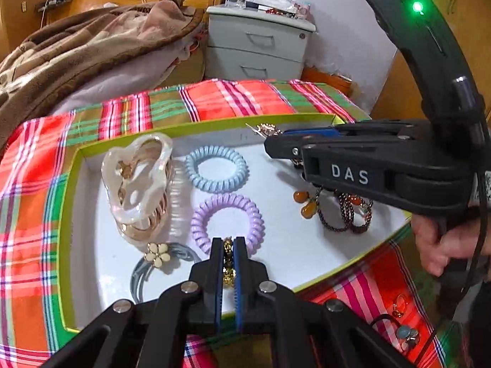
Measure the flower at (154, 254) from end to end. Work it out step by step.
Physical size ≈ 1.6 cm
Endpoints: (144, 254), (170, 256)
Size in pixels = √((170 − 144)² + (256 − 254)²) = 26 px
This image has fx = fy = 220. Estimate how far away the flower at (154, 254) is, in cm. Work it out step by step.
Distance = focal length × physical size ÷ size in pixels = 220 × 1.6 ÷ 26 = 13.5 cm
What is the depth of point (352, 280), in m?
0.14
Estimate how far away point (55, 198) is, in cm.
15.9
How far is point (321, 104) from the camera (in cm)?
30.4
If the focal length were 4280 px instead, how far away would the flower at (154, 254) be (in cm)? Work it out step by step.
Distance = focal length × physical size ÷ size in pixels = 4280 × 1.6 ÷ 26 = 263.4 cm
